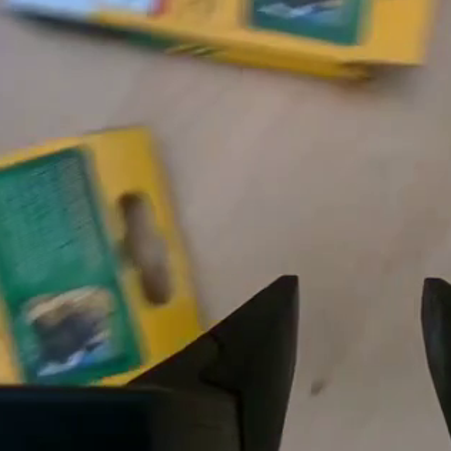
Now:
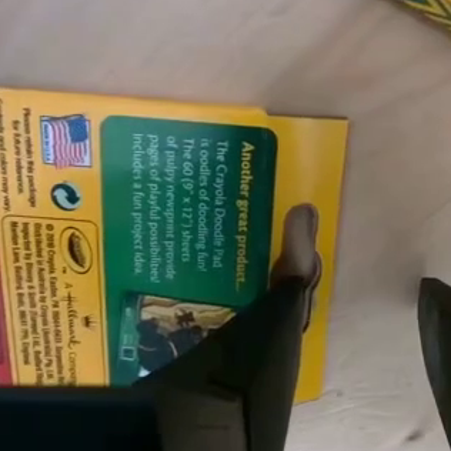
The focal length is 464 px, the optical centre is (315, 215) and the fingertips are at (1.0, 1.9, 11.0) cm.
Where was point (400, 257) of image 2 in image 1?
[241, 216]
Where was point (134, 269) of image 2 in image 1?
[17, 280]
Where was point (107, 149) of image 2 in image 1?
out of view
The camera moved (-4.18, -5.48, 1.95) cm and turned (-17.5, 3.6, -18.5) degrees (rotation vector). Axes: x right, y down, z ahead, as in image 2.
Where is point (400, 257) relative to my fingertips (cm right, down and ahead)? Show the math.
Match in image 1: (241, 216)
Lens distortion: small
With the camera's turn undone = (241, 216) rotated by (17.5, -3.6, 18.5) degrees = (234, 41)
Parallax in y = 41 − 257 = -216 px
Pixels from centre = 41 − 215 = -174 px
Depth = (focal length × move down − pixels from centre × move ahead) / parallax = (464 × (-5.48) − (-174) × 1.95) / (-216) = (-2542.72 − (-339.3)) / (-216) = -2203.42 / (-216) = 10.2 cm
Right of the camera = (x − centre x) × depth / focal length = (400 − 315) × 10.2 / 464 = 1.9 cm
Down from the camera = (y − centre y) × depth / focal length = (257 − 215) × 10.2 / 464 = 0.9 cm
Offset = (right, down, depth) − fingertips = (1.9, 0.9, 10.2) − (1.0, 1.9, 11.0) = (0.9, -1.0, -0.8) cm
Between the fingers? maybe
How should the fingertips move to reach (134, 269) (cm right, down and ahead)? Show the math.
Match in image 1: (17, 280)
Lens distortion: small
With the camera's turn undone = (17, 280) rotated by (17.5, -3.6, 18.5) degrees = (-20, 27)
Parallax in y = 27 − 269 = -242 px
Pixels from centre = 27 − 215 = -188 px
Depth = (focal length × move down − pixels from centre × move ahead) / parallax = (464 × (-5.48) − (-188) × 1.95) / (-242) = (-2542.72 − (-366.6)) / (-242) = -2176.12 / (-242) = 9.0 cm
Right of the camera = (x − centre x) × depth / focal length = (134 − 315) × 9.0 / 464 = -3.5 cm
Down from the camera = (y − centre y) × depth / focal length = (269 − 215) × 9.0 / 464 = 1.0 cm
Offset = (right, down, depth) − fingertips = (-3.5, 1.0, 9.0) − (1.0, 1.9, 11.0) = (-4.5, -0.9, -2.0) cm
Between the fingers? maybe
